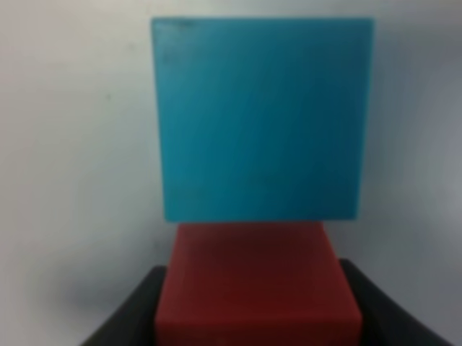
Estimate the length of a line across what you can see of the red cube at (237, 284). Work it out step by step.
Physical size: about 4.1 cm
Edge pixels: (163, 284), (348, 284)
Apparent size = 348 - 163 = 185 px
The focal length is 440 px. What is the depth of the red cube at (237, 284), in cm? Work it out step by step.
Distance = focal length * physical size / apparent size = 440 * 4.1 / 185 = 9.8 cm
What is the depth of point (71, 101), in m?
0.122
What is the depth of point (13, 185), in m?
0.130
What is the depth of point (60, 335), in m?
0.149
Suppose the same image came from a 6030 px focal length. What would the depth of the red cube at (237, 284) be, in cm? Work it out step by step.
Distance = focal length * physical size / apparent size = 6030 * 4.1 / 185 = 133.6 cm
